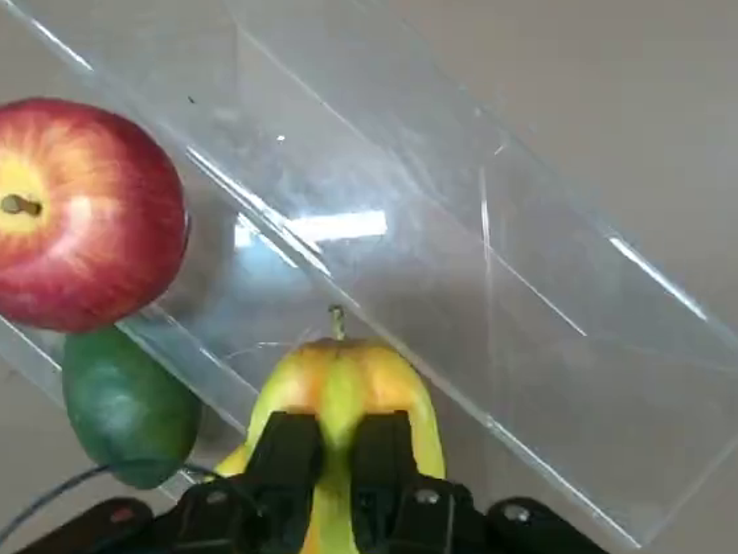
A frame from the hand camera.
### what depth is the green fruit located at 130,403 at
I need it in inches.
I'd estimate 9.3 inches.

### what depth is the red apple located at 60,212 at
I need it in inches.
I'd estimate 6.1 inches.

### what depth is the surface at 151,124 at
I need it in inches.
I'd estimate 12.3 inches.

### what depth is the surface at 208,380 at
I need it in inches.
I'd estimate 11.1 inches.

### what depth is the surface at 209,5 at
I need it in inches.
I'd estimate 12.2 inches.

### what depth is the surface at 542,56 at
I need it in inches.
I'd estimate 12.3 inches.

